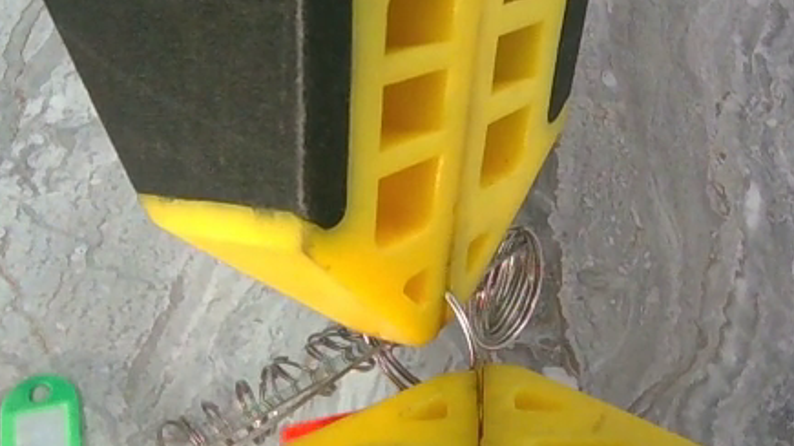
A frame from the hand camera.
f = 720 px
**So how far away from us is the green key in this picture in inches? Round it. Write numbers in words.**
Nine inches

**What's the planar correction from the current tool axis to the green key in inches? Round it. Write numbers in words.**
Six inches to the left and five inches down

